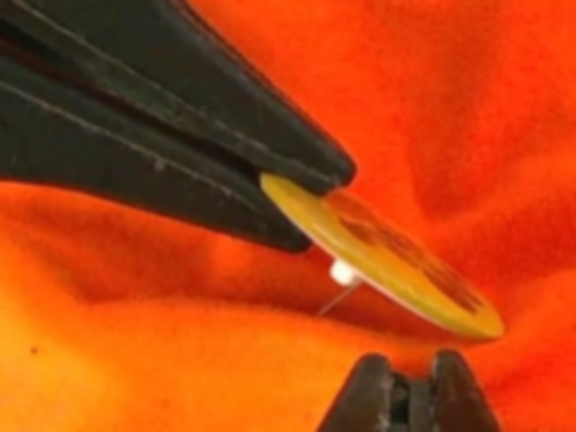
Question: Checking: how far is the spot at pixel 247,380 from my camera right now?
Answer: 142 millimeters

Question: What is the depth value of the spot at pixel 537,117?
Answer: 142 millimeters

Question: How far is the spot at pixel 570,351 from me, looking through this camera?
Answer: 129 millimeters

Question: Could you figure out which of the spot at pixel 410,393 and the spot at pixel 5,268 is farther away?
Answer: the spot at pixel 5,268

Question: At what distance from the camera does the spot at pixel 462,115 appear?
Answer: 146 millimeters

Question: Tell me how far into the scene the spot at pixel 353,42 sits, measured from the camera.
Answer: 156 millimeters

